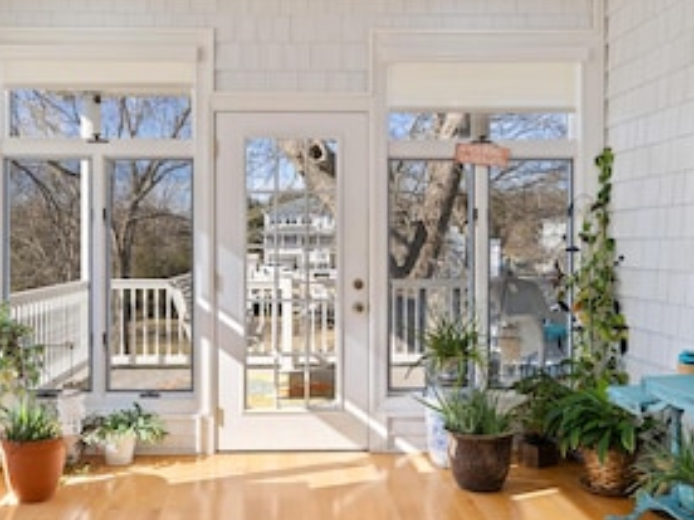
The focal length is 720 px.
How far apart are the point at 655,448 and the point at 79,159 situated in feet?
11.6

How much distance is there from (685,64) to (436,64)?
1.37 meters

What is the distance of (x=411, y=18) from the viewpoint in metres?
4.30

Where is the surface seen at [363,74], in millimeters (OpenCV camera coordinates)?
(84, -1115, 4276)

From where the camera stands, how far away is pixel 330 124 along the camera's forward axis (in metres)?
4.28

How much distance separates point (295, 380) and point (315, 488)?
78 cm

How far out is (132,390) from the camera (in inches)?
170

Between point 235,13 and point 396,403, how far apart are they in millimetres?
2515

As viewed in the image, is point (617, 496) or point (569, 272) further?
point (569, 272)

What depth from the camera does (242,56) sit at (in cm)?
420

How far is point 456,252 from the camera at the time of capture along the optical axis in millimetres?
4490

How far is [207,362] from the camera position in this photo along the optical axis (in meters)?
4.22

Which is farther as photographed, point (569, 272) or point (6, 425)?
point (569, 272)

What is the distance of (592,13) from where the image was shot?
439cm

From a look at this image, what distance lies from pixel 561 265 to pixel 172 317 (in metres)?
2.42

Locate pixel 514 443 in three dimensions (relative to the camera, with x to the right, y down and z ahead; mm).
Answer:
(929, 1035, 4169)

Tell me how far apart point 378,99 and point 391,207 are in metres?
0.66

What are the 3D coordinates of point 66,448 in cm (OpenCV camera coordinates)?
(-151, 101, 377)

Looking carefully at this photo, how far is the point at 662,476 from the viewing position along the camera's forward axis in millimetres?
3193

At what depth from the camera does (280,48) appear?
4.22 m

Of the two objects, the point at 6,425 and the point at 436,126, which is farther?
the point at 436,126
